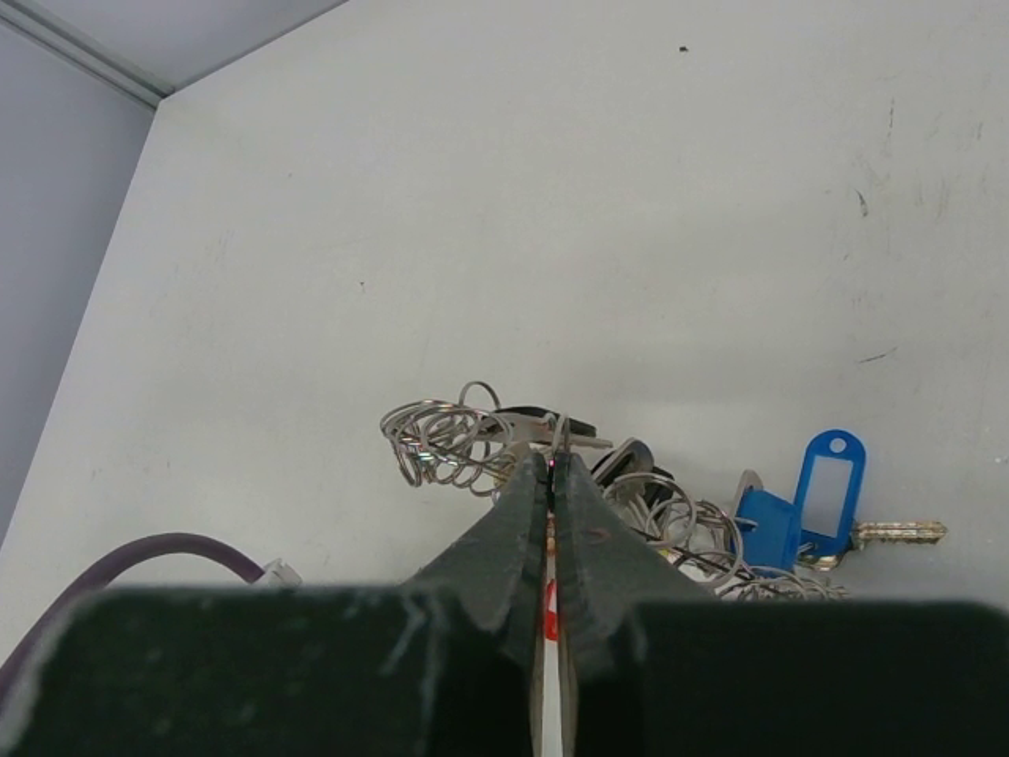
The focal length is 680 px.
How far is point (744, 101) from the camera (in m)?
0.33
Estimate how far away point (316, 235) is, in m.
0.52
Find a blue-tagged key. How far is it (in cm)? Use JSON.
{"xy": [834, 456], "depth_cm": 25.6}
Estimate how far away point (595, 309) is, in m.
0.34
